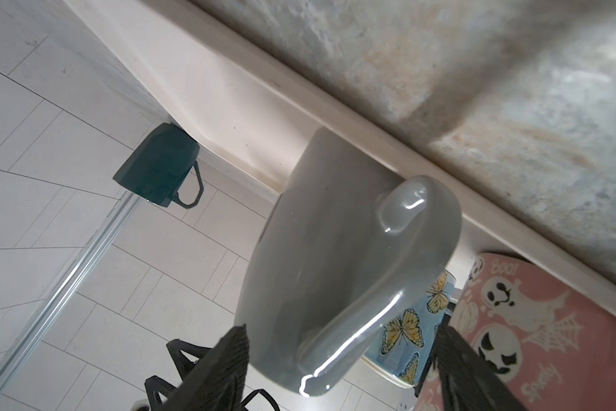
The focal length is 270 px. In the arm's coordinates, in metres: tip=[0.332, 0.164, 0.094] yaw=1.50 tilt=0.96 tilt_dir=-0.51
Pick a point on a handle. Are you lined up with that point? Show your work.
Handle: at (423, 252)
Where the gripper would land if lowered vertically: (399, 219)
Offset right in the image ≈ 0.008 m
Offset up in the image ≈ 0.021 m (measured parallel to the ground, though from here the point appears below the landing spot)
Image right, in the arm's axes = (cos(yaw), sin(yaw)) = (cos(1.50), sin(1.50)) = (0.071, 0.997)
Image up, in the arm's axes = (-sin(yaw), cos(yaw)) = (-0.997, 0.071)
Move = offset right * image right + offset up * image up = 0.008 * (0.071, 0.997) + 0.021 * (-0.997, 0.071) = (-0.020, 0.009) m
Goal = tip + move = (0.332, 0.164) + (-0.020, 0.009) = (0.312, 0.173) m
Distance to move = sqrt((-0.020)^2 + 0.009^2) = 0.022 m
Lined up (within 0.02 m)? 0.022 >= 0.02, so no
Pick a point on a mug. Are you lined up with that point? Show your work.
Mug: at (570, 359)
Where the gripper would land if lowered vertically: (399, 219)
Offset right in the image ≈ 0.096 m
Offset up in the image ≈ -0.030 m
Image right, in the arm's axes = (cos(yaw), sin(yaw)) = (cos(1.50), sin(1.50)) = (0.071, 0.997)
Image up, in the arm's axes = (-sin(yaw), cos(yaw)) = (-0.997, 0.071)
Move = offset right * image right + offset up * image up = 0.096 * (0.071, 0.997) + (-0.030) * (-0.997, 0.071) = (0.037, 0.094) m
Goal = tip + move = (0.332, 0.164) + (0.037, 0.094) = (0.369, 0.258) m
Distance to move = sqrt(0.037^2 + 0.094^2) = 0.101 m
Lined up (within 0.02 m)? 0.101 >= 0.02, so no
